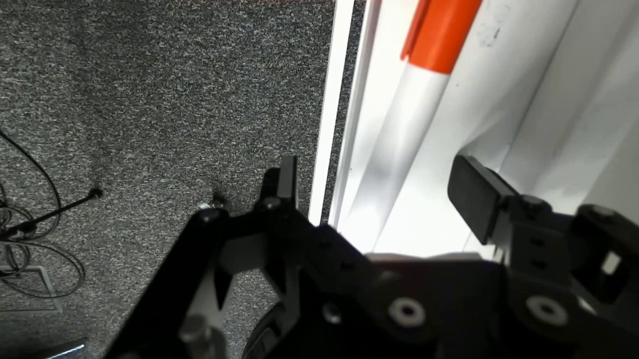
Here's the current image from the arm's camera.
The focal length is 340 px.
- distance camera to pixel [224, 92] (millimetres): 778
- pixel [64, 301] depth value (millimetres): 1078
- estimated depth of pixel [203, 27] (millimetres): 704
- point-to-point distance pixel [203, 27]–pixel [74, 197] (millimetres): 564
